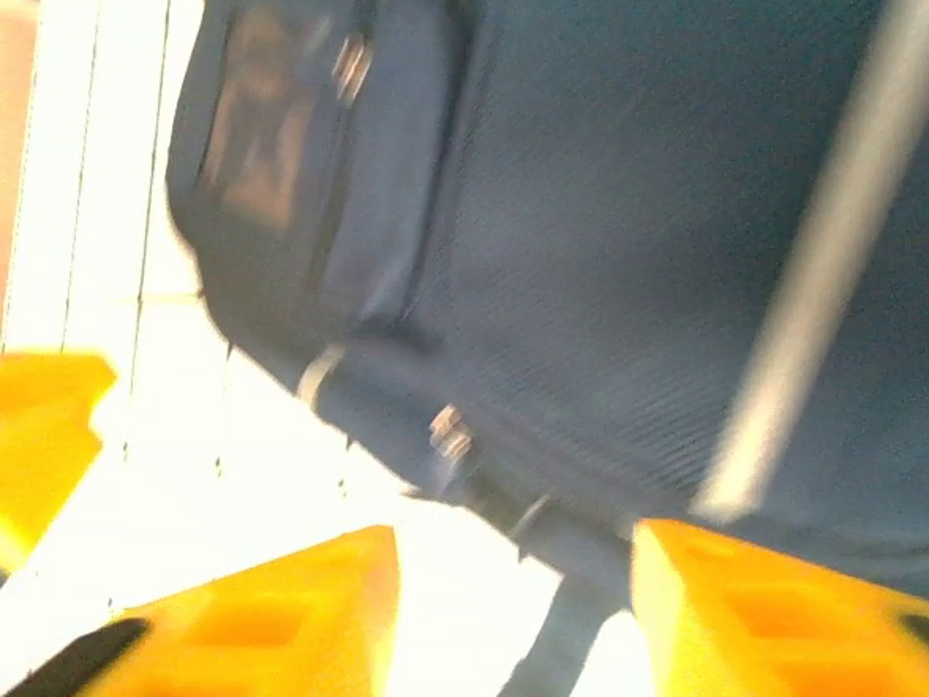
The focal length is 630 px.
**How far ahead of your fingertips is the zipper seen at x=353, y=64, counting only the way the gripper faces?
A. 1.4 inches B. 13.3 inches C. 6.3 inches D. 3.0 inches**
C

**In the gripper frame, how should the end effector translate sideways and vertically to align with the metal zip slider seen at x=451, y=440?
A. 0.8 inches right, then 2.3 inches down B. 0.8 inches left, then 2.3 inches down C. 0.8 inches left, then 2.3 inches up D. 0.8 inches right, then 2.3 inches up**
B

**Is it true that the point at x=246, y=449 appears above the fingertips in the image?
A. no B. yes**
B

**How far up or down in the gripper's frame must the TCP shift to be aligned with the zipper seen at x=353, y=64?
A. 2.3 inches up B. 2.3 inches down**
A

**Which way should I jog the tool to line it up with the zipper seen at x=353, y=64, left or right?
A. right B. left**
B

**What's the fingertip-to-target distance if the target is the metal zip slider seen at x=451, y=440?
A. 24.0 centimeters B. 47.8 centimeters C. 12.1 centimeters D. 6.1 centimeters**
C

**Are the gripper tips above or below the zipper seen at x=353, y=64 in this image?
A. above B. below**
B

